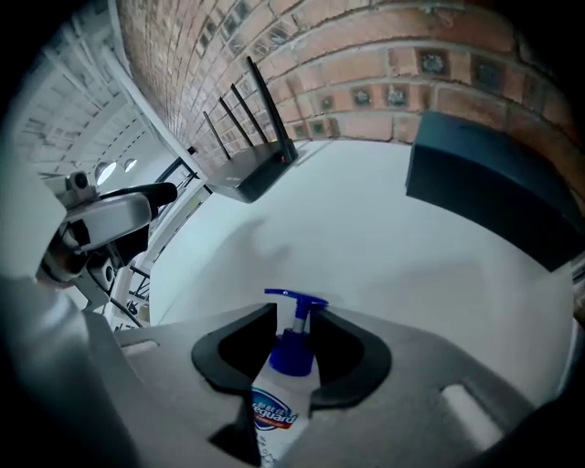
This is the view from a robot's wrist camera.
1. Is the spot at (x=263, y=223) located more distant from the camera compared to the spot at (x=321, y=273)?
a. No
b. Yes
b. Yes
2. I want to know how far the spot at (x=400, y=139) is from the camera.
a. 0.186 m
b. 0.120 m
c. 0.290 m
d. 0.077 m
a. 0.186 m
3. In this picture, how far from the camera is the spot at (x=398, y=249)?
a. 0.114 m
b. 0.178 m
c. 0.278 m
d. 0.073 m
a. 0.114 m
4. In this image, is the spot at (x=292, y=339) over 0.2 m away from the camera?
a. No
b. Yes
a. No
5. Which has the lower depth value, the spot at (x=169, y=256) or the spot at (x=346, y=274)?
a. the spot at (x=169, y=256)
b. the spot at (x=346, y=274)
b. the spot at (x=346, y=274)
6. Not the pixel distance, the real one: how far is the spot at (x=346, y=274) from the spot at (x=169, y=256)?
a. 0.094 m
b. 0.437 m
c. 0.202 m
b. 0.437 m
